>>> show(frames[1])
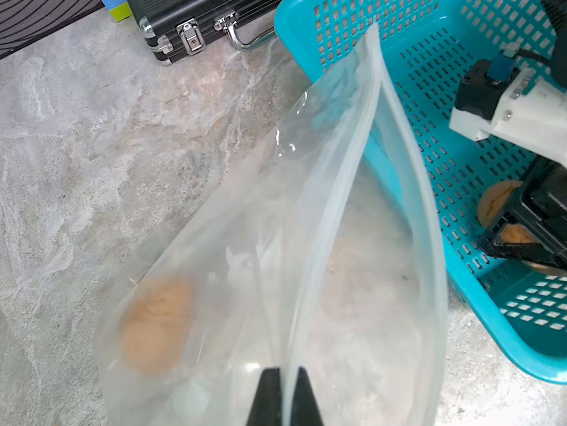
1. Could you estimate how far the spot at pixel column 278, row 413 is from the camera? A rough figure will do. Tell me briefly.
It's about 8 cm away.
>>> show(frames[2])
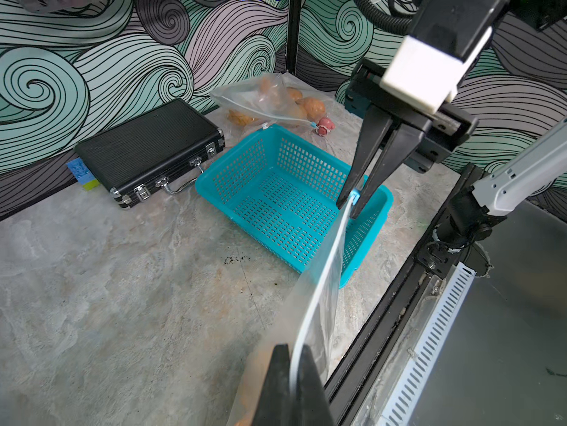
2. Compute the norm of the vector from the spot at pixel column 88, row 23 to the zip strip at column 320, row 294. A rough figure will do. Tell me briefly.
The distance is about 70 cm.
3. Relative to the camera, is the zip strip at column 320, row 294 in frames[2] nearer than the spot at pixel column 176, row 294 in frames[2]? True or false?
True
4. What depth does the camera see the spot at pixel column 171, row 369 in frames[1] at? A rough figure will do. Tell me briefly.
About 32 cm from the camera.
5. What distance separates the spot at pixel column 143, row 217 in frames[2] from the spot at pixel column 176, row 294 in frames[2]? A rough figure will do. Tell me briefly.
Approximately 20 cm.
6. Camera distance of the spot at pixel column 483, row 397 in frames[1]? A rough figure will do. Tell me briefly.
28 cm or so.
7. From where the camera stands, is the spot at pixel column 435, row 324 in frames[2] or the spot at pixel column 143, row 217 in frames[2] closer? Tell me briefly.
Looks like the spot at pixel column 435, row 324 in frames[2].
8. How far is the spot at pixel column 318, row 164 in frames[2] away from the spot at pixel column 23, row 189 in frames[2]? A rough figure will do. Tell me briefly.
Roughly 69 cm.
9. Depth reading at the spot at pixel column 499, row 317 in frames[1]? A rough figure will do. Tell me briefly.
Close to 21 cm.
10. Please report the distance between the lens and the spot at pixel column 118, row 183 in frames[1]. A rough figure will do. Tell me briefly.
It's 38 cm away.
